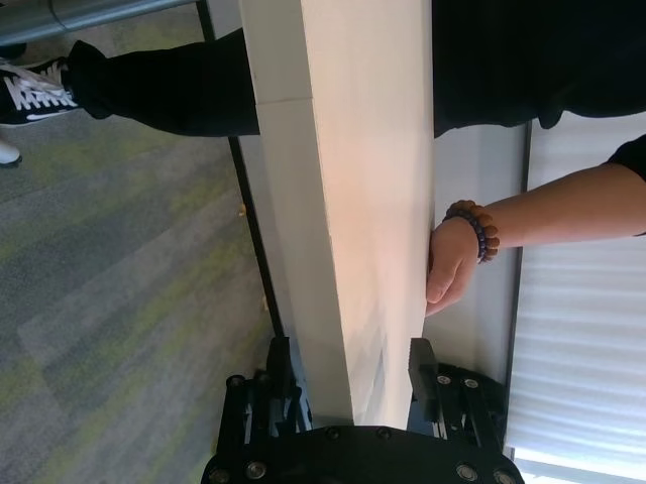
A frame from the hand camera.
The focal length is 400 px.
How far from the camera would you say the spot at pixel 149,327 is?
110.0 centimetres
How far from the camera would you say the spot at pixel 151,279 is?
110.5 centimetres
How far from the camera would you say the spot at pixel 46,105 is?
74.2 centimetres
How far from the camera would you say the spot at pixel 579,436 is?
158.0 centimetres
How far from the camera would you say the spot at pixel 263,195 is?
151.9 centimetres
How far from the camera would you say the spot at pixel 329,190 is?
10.7 centimetres
